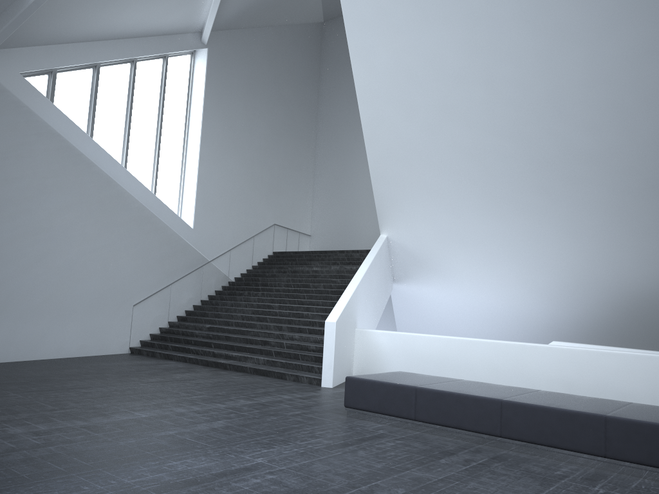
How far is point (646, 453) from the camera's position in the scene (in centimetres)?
576

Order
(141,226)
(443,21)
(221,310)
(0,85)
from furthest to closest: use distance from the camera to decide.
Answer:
(221,310) > (141,226) > (0,85) > (443,21)

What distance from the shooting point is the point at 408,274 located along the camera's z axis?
692 inches

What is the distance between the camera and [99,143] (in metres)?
15.0

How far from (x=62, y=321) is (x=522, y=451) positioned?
10.7 meters

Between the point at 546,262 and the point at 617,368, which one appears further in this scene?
the point at 546,262

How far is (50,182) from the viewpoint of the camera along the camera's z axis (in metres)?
12.9

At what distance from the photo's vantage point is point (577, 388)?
32.0 feet

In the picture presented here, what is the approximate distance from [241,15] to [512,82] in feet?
37.5

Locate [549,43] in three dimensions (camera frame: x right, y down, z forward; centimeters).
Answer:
(367, -339, 950)

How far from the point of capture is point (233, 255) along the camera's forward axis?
781 inches

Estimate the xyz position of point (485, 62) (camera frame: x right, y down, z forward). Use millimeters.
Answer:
(2875, -3409, 10515)

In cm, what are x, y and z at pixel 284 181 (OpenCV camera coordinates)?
(-183, -267, 2332)

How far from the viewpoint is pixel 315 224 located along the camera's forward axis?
25.5 meters

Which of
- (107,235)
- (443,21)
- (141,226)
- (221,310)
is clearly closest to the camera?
(443,21)

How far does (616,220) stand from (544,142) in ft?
7.11

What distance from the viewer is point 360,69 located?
12.6 metres

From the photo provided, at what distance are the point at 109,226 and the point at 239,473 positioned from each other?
1081 cm

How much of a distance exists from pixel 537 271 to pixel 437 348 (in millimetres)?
3931

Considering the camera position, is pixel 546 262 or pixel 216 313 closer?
pixel 546 262

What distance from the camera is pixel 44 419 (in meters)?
6.85

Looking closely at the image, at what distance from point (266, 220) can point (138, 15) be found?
9.40 m

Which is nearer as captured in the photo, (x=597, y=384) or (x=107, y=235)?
(x=597, y=384)
